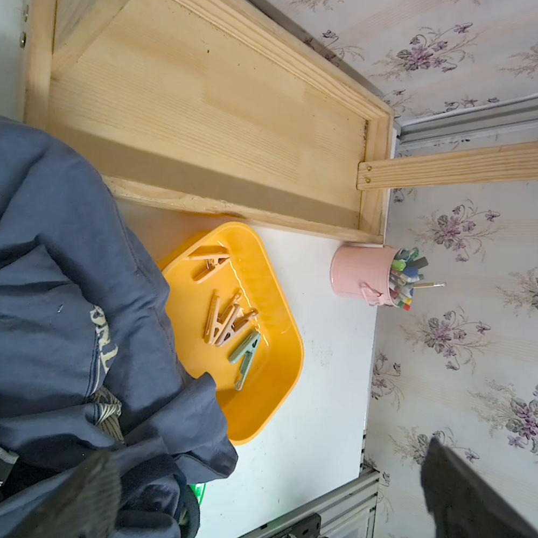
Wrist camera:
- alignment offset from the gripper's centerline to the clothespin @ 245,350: left by 0.040 metres, then down by 0.244 metres
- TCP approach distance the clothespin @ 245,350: 0.338 metres
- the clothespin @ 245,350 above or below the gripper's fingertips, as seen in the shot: above
